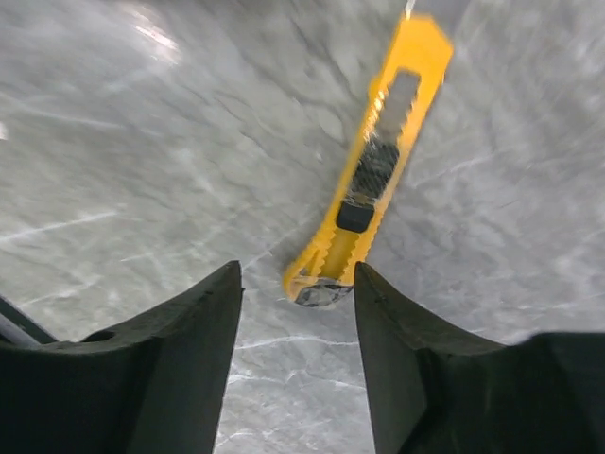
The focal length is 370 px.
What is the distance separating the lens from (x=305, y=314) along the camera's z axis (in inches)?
7.56

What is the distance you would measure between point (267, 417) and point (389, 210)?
0.151 meters

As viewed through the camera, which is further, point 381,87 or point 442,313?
point 442,313

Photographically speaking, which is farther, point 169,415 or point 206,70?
point 206,70

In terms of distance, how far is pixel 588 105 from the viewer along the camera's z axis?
14.6 centimetres

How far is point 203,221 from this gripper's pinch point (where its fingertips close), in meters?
0.053

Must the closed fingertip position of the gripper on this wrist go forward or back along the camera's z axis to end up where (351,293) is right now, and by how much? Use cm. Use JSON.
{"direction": "forward", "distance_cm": 3.6}

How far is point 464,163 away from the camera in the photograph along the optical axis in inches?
6.19

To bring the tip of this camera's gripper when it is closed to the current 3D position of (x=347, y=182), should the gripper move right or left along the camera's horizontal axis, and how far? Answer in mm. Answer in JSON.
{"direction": "right", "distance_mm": 21}

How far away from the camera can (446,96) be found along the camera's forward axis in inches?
5.76

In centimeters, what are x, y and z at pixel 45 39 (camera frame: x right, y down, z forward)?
(-10.1, -7.1, 14.1)

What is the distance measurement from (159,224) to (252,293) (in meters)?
0.056

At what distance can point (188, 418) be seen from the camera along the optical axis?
8.7 cm

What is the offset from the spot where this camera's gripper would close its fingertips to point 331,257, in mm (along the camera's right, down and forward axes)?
(15, -4, 18)

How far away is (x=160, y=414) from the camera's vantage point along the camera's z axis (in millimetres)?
72

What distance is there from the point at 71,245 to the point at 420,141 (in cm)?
16.9

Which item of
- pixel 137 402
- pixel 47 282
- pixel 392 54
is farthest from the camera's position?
pixel 47 282

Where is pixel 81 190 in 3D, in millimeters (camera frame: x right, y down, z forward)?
(-103, -15, 166)

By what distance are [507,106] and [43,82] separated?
185 millimetres

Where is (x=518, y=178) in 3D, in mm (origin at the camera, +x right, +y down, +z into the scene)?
(90, -20, 159)

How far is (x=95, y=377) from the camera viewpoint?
0.051 metres

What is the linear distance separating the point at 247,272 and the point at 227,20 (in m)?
0.109

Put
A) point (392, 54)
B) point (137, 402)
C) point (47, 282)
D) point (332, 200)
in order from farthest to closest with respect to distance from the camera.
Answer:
1. point (47, 282)
2. point (332, 200)
3. point (392, 54)
4. point (137, 402)

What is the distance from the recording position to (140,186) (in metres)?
0.165

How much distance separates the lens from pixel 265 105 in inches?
5.87

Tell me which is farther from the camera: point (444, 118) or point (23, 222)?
point (23, 222)

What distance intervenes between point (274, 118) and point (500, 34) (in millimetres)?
91
